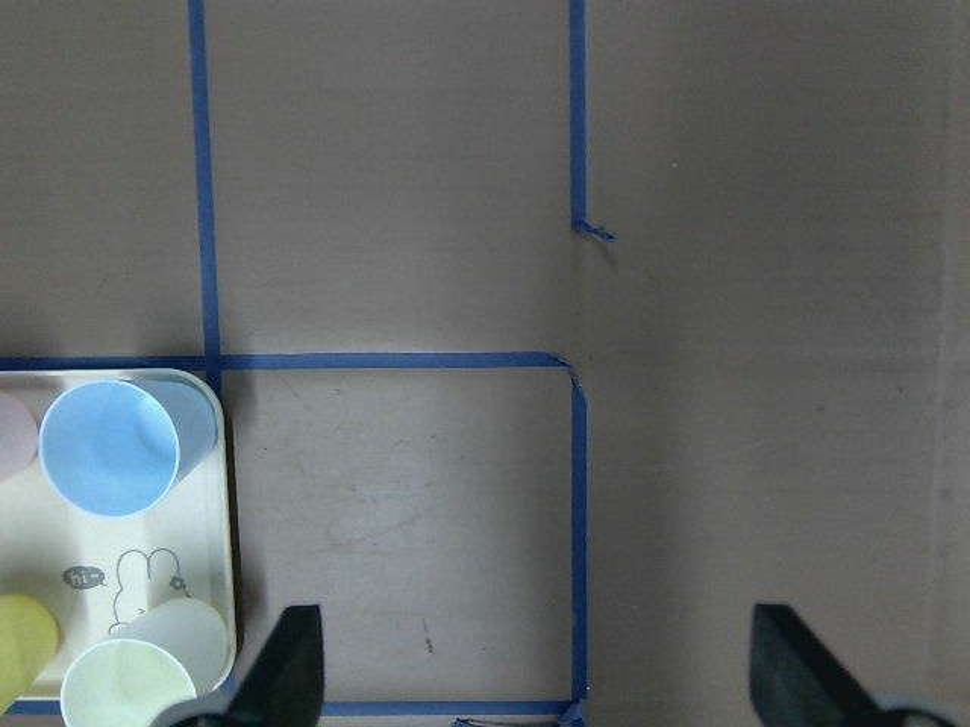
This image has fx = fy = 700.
Compute the x-y correction (tool frame, no approach) needed to point the gripper at the white cup at pixel (112, 685).
[1] 24.6 centimetres to the left; 16.9 centimetres down
[2] 24.6 centimetres to the right; 16.9 centimetres down
[3] 24.6 centimetres to the right; 16.9 centimetres up
[4] 24.6 centimetres to the left; 16.9 centimetres up
[1]
With 40 centimetres more along my pointing direction, would I still be short of the white cup at pixel (112, 685)?
[1] No
[2] Yes
[1]
